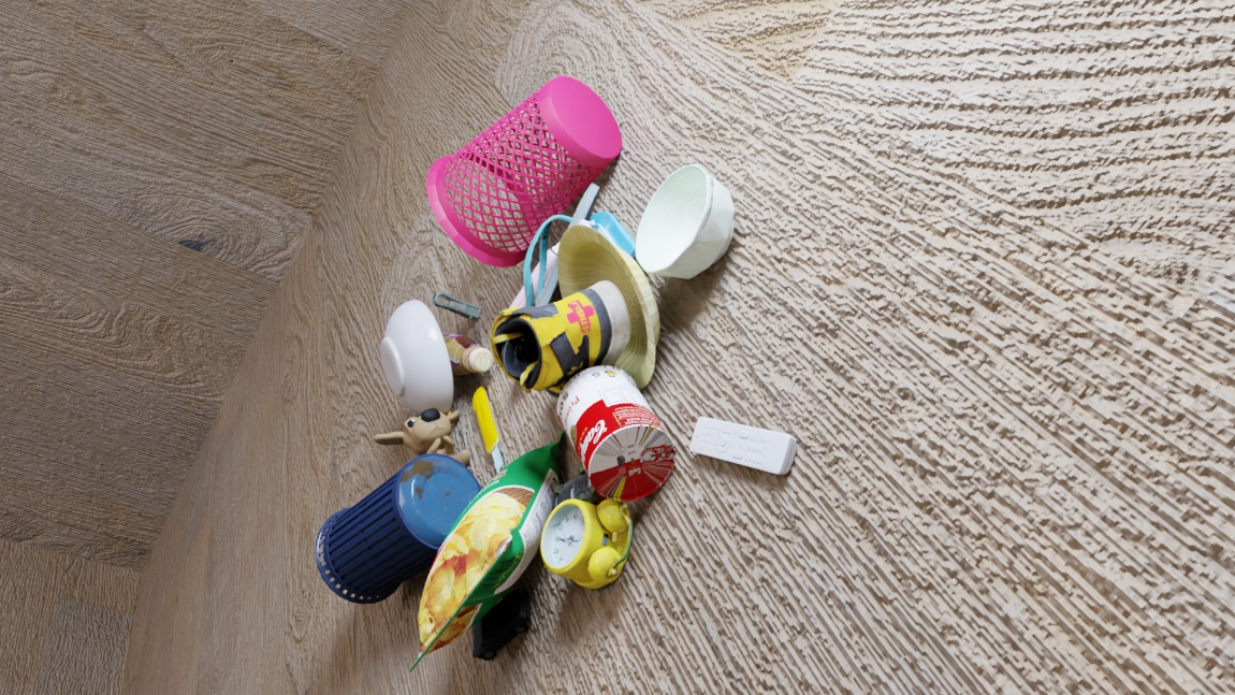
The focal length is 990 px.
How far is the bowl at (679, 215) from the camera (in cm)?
99.3
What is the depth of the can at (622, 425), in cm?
96.6
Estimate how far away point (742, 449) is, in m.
0.843
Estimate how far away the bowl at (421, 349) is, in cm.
144.9
